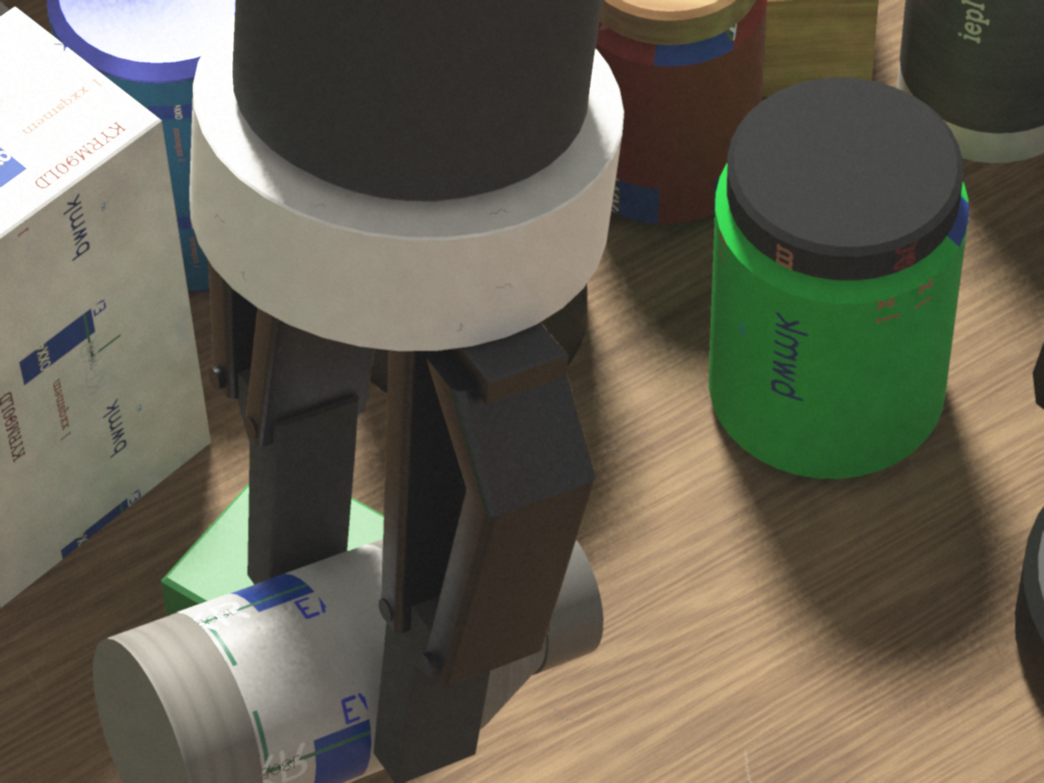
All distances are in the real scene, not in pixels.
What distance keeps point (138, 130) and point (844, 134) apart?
0.680 ft

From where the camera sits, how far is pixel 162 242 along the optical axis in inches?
39.75

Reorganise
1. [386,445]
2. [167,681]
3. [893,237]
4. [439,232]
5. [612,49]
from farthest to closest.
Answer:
[612,49] > [893,237] > [167,681] > [386,445] > [439,232]

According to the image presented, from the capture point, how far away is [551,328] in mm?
1087

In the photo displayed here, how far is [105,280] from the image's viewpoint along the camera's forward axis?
0.999 m

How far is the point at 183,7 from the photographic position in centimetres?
105.9

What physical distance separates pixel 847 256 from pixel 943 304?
50mm

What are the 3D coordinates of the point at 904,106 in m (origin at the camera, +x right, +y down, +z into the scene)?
(0.113, -0.084, 1.026)

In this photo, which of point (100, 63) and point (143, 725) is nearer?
point (143, 725)

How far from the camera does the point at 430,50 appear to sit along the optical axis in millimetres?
544

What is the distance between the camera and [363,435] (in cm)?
109.7

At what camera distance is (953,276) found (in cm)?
102.7

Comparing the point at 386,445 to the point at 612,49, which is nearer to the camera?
the point at 386,445

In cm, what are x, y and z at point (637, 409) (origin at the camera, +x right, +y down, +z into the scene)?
(3.7, 0.6, 110.1)

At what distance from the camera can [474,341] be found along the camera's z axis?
582 mm

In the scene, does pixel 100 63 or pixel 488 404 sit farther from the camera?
pixel 100 63

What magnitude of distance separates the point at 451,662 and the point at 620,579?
17.50 inches

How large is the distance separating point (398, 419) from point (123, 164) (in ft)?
1.265

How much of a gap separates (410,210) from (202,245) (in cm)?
4.4

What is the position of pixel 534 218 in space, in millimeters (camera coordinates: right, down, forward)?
(2, -28, 569)

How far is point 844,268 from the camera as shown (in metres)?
0.999

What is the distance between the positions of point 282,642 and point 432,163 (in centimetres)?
13.5

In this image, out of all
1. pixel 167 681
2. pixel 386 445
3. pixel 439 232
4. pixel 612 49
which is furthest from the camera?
pixel 612 49
